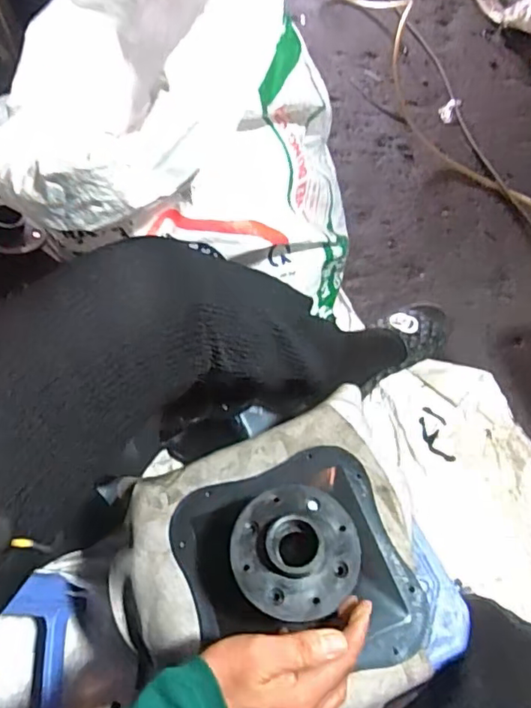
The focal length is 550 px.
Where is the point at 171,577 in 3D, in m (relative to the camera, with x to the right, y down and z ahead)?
(-0.081, 0.190, 0.482)

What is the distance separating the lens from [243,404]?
717mm

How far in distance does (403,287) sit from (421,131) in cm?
43.1

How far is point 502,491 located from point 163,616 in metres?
0.49

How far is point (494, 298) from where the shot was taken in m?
0.93

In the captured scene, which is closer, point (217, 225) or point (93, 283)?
point (93, 283)

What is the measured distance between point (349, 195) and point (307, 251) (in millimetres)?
383

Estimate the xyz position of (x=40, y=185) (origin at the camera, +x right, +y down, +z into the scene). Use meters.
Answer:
(-0.177, -0.133, 0.417)

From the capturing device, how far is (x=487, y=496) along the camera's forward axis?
0.74 m

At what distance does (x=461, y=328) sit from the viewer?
898mm

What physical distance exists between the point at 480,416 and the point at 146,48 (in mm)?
708

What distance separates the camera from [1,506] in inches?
15.80

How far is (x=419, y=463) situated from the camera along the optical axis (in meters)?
0.78

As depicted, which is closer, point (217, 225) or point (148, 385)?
point (148, 385)

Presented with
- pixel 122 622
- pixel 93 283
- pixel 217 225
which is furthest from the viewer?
pixel 217 225

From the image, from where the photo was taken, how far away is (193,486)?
0.53 m

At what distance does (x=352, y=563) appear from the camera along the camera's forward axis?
42.2 cm

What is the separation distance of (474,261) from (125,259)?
2.348ft

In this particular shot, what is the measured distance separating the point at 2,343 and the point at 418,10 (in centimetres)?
145.1

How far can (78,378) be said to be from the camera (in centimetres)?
42.3

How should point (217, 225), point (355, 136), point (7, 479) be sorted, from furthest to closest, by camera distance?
1. point (355, 136)
2. point (217, 225)
3. point (7, 479)

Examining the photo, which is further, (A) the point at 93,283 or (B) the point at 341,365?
(B) the point at 341,365

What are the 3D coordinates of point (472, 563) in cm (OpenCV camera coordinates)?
(26.0, 26.2, 71.5)
